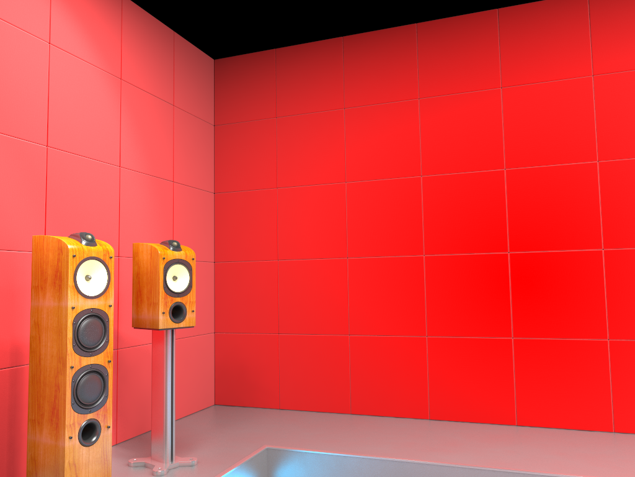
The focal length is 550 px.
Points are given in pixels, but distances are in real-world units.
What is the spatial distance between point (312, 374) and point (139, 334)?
115 cm

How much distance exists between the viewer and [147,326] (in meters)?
2.55

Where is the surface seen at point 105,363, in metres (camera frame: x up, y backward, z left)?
(-0.48, -2.13, 0.82)

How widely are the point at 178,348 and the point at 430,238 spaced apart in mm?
1730

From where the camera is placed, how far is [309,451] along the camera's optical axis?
2.76 m

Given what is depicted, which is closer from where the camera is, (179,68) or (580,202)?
(580,202)

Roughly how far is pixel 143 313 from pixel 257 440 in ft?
3.16

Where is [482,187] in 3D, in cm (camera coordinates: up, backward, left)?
(31, -333, -100)

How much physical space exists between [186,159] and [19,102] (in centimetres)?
131

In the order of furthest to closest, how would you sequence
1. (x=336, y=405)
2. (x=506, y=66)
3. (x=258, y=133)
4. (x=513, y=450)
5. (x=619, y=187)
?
1. (x=258, y=133)
2. (x=336, y=405)
3. (x=506, y=66)
4. (x=619, y=187)
5. (x=513, y=450)

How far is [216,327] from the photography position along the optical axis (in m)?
3.91

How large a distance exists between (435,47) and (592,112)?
40.2 inches

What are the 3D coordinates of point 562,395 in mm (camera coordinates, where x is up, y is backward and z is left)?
(-883, -3100, -1379)

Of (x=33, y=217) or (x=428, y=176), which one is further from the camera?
(x=428, y=176)

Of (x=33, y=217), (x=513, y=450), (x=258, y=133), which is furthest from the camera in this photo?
(x=258, y=133)

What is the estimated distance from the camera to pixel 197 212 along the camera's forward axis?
377 cm

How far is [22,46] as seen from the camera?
2.48 m

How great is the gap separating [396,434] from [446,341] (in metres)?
0.65

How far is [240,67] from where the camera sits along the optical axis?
399cm

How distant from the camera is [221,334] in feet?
12.7

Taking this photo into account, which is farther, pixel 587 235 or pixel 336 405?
pixel 336 405

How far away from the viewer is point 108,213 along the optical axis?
2.95 m

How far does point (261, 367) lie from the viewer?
3.76 m
